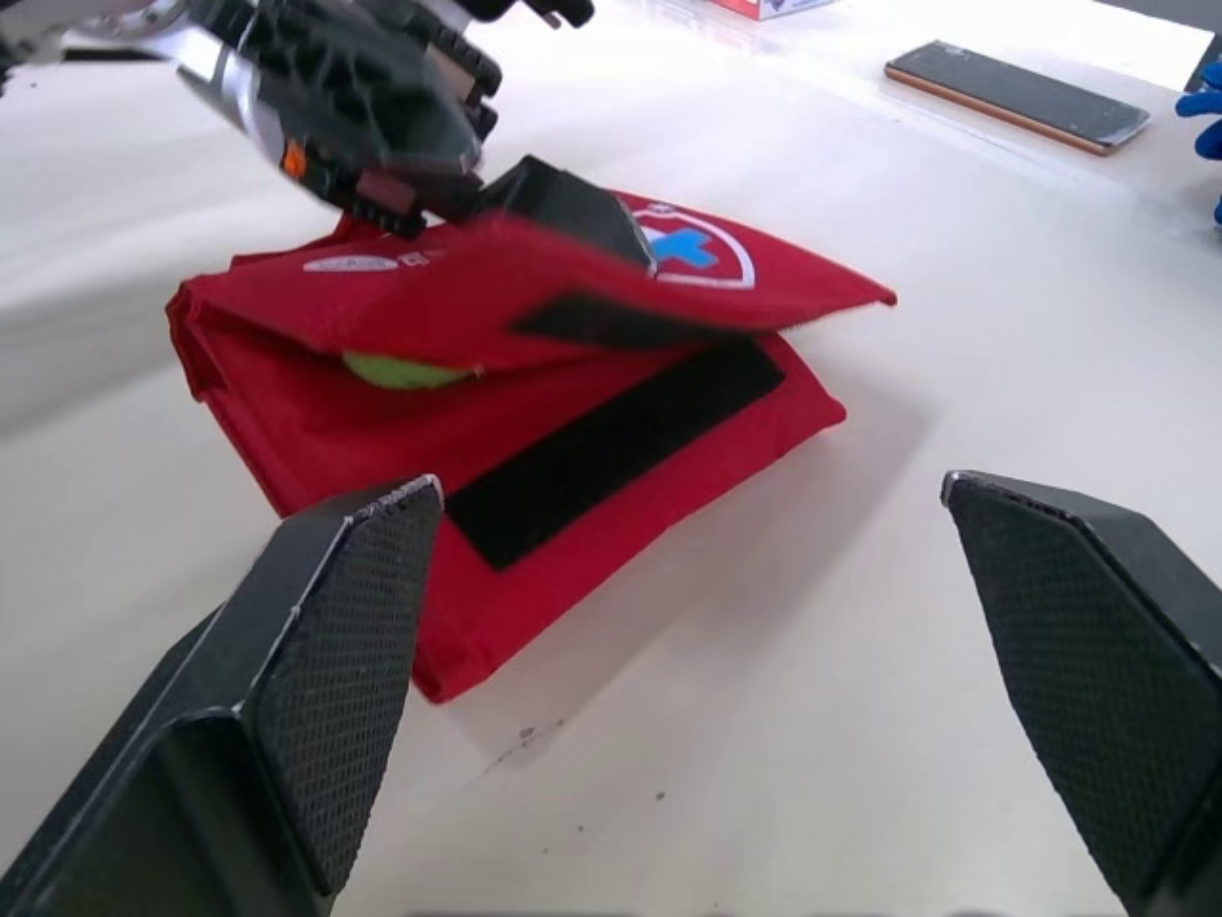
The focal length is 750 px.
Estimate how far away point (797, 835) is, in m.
0.173
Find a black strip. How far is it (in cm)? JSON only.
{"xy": [516, 507], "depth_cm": 19.8}
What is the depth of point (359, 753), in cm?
7.3
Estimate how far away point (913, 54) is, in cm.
48.6
